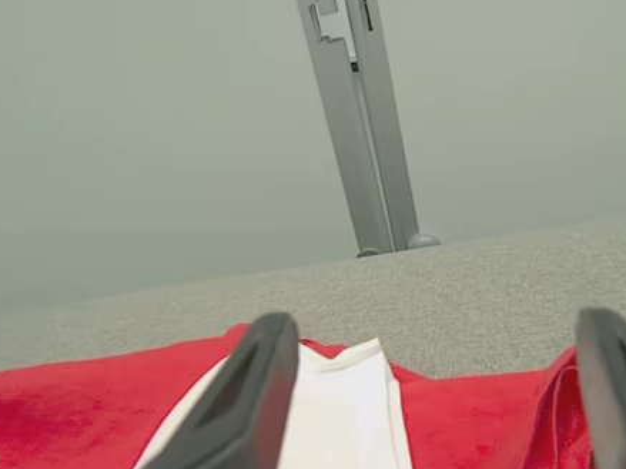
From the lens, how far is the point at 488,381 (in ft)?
0.93

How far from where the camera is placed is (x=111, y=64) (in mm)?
699

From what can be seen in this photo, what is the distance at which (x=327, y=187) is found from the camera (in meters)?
0.70

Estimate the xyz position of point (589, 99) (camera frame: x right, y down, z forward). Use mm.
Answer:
(255, -125, 627)

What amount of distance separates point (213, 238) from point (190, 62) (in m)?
0.18

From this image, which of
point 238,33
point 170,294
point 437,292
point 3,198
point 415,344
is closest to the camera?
point 415,344

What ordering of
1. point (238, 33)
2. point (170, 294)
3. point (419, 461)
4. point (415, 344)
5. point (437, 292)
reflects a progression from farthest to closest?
point (238, 33)
point (170, 294)
point (437, 292)
point (415, 344)
point (419, 461)

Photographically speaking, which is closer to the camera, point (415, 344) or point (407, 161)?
point (415, 344)

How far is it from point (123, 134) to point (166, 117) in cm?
4.8

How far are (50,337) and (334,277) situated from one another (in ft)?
0.57

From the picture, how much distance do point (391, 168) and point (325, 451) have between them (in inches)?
17.93

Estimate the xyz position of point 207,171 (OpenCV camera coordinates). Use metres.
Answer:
(-0.102, -0.061, 0.721)

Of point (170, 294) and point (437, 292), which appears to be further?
point (170, 294)

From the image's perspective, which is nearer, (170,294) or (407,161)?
(170,294)

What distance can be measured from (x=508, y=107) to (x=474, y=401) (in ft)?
1.42

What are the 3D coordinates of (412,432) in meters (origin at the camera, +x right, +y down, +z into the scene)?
(0.039, 0.077, 0.266)

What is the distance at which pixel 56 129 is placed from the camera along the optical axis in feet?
2.40

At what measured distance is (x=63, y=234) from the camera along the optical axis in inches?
30.50

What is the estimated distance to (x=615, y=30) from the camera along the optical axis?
603 millimetres

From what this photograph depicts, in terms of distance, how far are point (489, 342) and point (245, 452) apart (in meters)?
0.26

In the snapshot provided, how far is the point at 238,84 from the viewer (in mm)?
684

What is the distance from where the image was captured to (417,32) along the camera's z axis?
64.0 centimetres

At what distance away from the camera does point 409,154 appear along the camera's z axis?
679 mm
